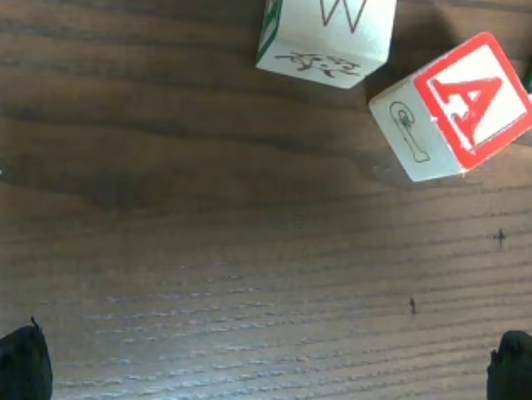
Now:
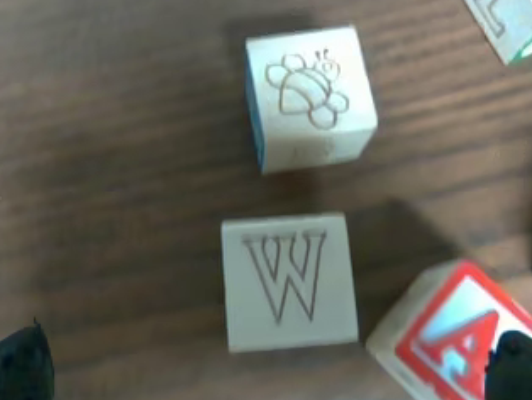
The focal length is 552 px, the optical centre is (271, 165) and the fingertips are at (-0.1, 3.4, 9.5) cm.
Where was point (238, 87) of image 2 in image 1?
out of view
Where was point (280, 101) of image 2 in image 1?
out of view
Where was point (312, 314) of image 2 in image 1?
[354, 28]
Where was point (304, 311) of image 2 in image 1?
[348, 23]
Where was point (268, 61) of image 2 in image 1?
out of view
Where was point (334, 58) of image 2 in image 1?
out of view
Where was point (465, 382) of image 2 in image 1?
[462, 122]
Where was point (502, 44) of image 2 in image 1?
out of view
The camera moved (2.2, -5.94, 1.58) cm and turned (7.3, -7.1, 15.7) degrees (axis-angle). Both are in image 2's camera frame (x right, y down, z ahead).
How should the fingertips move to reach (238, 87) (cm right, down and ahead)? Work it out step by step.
Same point in image 1: out of view, so can't triangulate
Estimated depth ≈ 17.7 cm
Right of the camera = (x - centre x) × depth / focal length = (238 - 271) × 17.7 / 552 = -1.1 cm
Down from the camera = (y - centre y) × depth / focal length = (87 - 165) × 17.7 / 552 = -2.5 cm
Offset = (right, down, depth) - fingertips = (-1.1, -2.5, 17.7) - (-0.1, 3.4, 9.5) = (-1.0, -5.9, 8.2) cm
If I closed now, would that point be between the fingertips? no
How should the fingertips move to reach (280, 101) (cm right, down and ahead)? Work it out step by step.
Same point in image 1: out of view, so can't triangulate
Estimated depth ≈ 14.4 cm
Right of the camera = (x - centre x) × depth / focal length = (280 - 271) × 14.4 / 552 = 0.2 cm
Down from the camera = (y - centre y) × depth / focal length = (101 - 165) × 14.4 / 552 = -1.7 cm
Offset = (right, down, depth) - fingertips = (0.2, -1.7, 14.4) - (-0.1, 3.4, 9.5) = (0.3, -5.1, 4.9) cm
If I closed now, would that point be between the fingertips? no
